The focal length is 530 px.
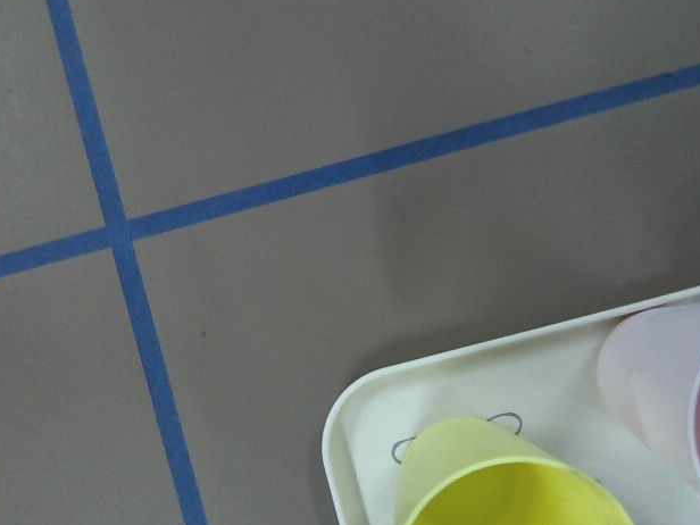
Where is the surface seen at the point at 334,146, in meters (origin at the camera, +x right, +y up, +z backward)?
(-0.007, 0.054, -0.245)

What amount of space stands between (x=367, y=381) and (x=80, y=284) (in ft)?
0.455

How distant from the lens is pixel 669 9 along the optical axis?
24.6 cm

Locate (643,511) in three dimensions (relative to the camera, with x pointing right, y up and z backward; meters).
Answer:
(0.133, -0.113, -0.238)

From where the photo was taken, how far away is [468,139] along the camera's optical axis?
245mm

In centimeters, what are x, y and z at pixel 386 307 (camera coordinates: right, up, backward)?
(1.7, -2.1, -24.3)

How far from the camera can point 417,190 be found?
244 millimetres

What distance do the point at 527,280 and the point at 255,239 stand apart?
5.00 inches

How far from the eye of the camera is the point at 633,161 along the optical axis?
244mm

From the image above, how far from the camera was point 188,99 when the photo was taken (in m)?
0.245

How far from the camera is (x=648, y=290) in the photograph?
24.2cm

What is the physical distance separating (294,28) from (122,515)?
0.780ft

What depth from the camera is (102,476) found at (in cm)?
24.1

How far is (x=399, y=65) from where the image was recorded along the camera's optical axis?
0.805 ft

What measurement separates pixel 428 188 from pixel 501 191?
3.4cm

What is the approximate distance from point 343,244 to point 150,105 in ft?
0.363

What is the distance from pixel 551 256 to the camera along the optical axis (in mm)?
243

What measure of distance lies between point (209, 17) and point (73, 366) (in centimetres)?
17.3
